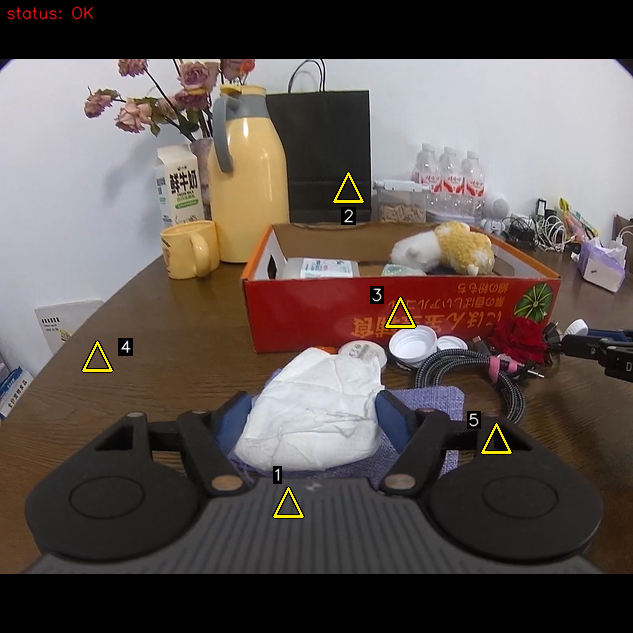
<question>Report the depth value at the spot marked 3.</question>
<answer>24.4 centimeters.</answer>
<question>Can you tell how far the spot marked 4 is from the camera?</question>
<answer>26.5 centimeters.</answer>
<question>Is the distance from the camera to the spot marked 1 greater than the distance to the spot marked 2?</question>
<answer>No.</answer>
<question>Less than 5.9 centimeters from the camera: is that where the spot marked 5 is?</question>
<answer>No.</answer>
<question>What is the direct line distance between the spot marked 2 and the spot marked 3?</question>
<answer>41.2 centimeters.</answer>
